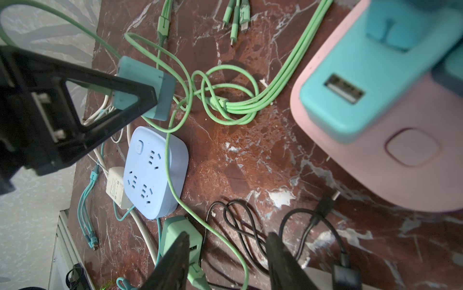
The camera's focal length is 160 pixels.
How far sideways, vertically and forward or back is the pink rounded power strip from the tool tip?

Right 8.8 cm, then up 4.7 cm, then forward 0.6 cm

